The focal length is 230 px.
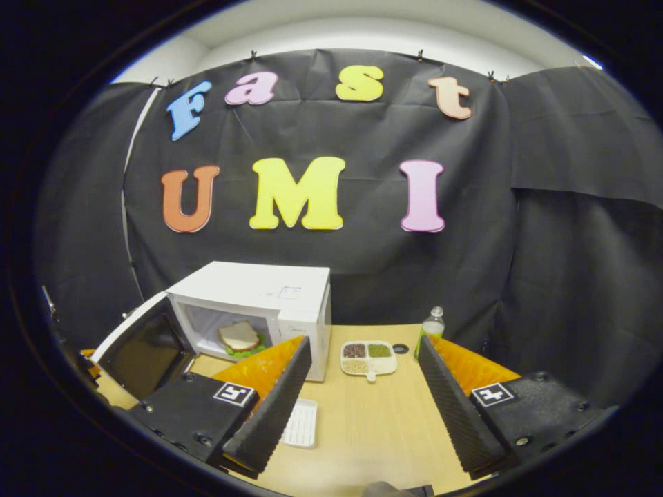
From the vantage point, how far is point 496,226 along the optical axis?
0.74 m

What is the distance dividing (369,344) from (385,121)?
0.95 m

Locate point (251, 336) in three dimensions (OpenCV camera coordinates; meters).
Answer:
(-0.247, 0.292, 0.580)

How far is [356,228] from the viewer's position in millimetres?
833

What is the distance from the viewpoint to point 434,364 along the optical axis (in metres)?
0.10

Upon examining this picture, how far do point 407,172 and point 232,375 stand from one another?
0.86 m

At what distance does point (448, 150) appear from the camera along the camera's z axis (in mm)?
709

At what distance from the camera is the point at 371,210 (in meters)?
0.82

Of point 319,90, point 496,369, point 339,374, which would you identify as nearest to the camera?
point 496,369

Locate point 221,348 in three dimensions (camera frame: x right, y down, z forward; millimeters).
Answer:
(-343, 332, 542)

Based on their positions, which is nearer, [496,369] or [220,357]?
[496,369]

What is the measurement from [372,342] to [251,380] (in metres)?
0.66

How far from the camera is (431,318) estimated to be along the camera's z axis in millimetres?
516

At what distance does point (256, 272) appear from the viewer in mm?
674

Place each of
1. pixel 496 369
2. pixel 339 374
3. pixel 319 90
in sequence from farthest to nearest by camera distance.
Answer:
1. pixel 319 90
2. pixel 339 374
3. pixel 496 369

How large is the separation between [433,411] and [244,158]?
1.11 metres

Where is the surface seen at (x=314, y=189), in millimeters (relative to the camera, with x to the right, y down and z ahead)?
(-69, -256, 820)

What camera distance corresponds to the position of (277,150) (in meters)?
0.79

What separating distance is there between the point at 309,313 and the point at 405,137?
79.2 cm

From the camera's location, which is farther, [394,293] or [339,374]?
[394,293]

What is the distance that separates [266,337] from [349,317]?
0.41m

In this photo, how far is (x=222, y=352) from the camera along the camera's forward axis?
20.60 inches

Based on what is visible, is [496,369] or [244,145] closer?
[496,369]
